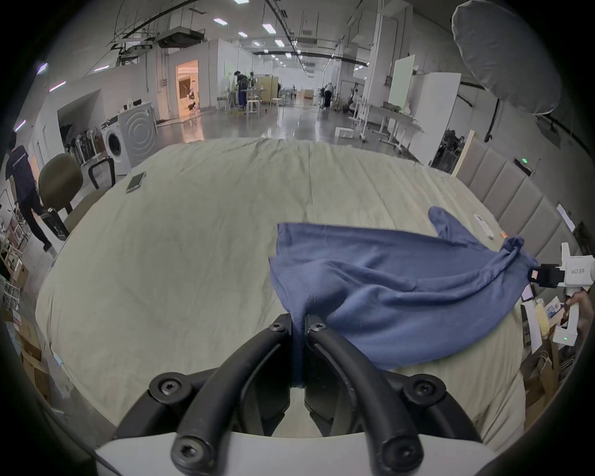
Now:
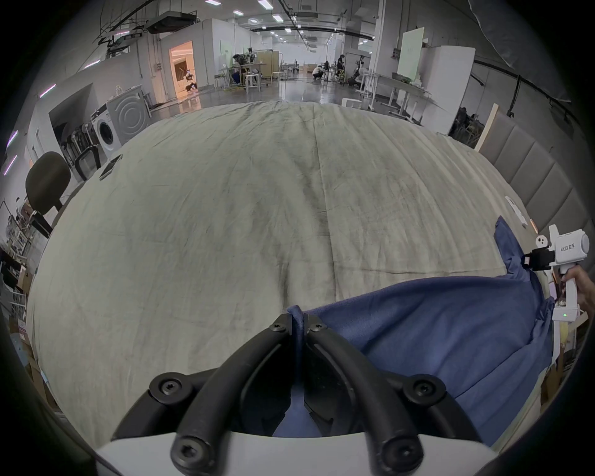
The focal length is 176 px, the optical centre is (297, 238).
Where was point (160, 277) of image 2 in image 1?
[210, 268]
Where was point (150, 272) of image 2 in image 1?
[201, 265]
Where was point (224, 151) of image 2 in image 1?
[243, 186]
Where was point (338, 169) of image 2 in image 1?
[325, 204]
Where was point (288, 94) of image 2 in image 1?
[285, 121]
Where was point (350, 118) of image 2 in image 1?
[338, 157]
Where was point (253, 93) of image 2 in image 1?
[253, 119]
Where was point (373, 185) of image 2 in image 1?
[348, 215]
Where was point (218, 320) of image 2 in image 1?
[254, 291]
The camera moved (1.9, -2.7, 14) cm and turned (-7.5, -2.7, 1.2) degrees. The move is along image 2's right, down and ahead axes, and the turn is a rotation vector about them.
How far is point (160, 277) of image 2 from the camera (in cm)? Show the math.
In image 1: (210, 268)
Lens distortion: too large to triangulate
Depth ≈ 16.3 cm
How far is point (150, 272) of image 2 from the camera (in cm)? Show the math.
In image 1: (201, 265)
Lens distortion: too large to triangulate
Depth ≈ 16.5 cm
